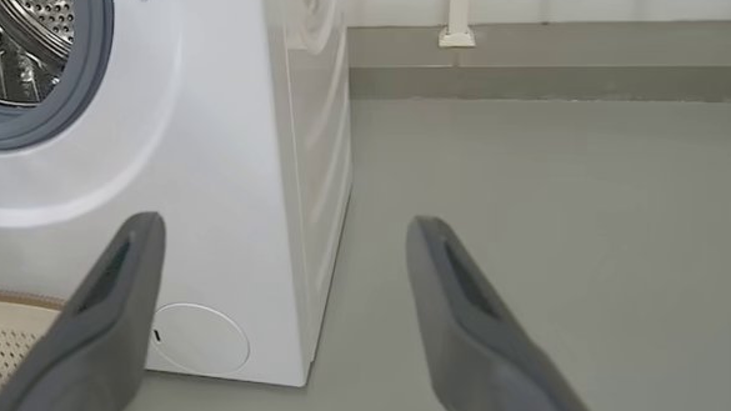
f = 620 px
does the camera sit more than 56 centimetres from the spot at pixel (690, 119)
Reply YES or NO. YES.
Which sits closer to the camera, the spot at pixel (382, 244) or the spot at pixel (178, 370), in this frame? The spot at pixel (178, 370), it seems.
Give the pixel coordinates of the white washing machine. (218, 95)
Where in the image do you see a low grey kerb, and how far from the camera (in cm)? (717, 59), 114.1 centimetres
